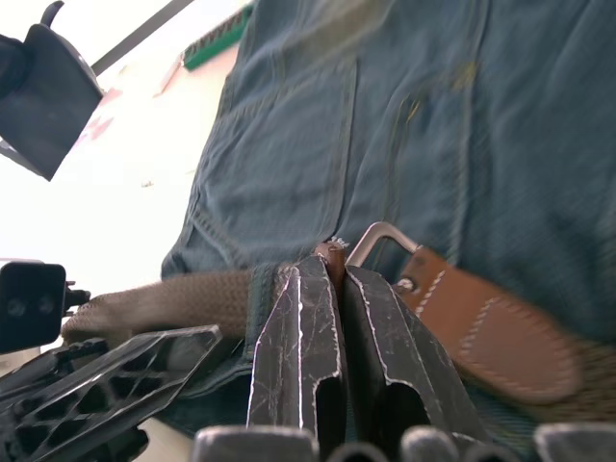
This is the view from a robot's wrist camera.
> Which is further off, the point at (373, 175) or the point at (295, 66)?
the point at (295, 66)
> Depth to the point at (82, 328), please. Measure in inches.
8.3 inches
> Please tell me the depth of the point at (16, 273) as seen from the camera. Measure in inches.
6.4 inches
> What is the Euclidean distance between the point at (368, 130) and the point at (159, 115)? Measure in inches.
14.1 inches
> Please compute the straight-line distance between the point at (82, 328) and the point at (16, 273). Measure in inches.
2.3 inches
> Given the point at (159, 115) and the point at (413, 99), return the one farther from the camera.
the point at (159, 115)
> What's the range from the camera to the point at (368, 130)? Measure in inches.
8.9 inches
